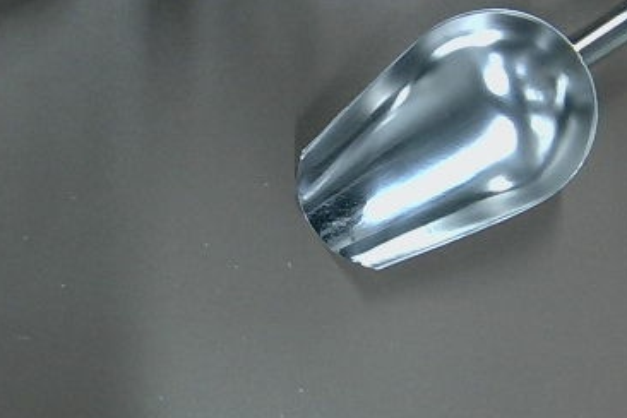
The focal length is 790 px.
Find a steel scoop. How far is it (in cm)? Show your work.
Location: (477, 125)
Opposite edges: (493, 10), (570, 177)
Apparent size = √((570 − 493)² + (177 − 10)²) = 184 px
Real size ≈ 8.6 cm
Depth = focal length × real size ÷ apparent size = 790 × 8.6 ÷ 184 = 36.9 cm
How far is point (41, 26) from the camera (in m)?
0.404
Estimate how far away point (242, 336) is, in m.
0.397
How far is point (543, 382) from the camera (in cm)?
40.0
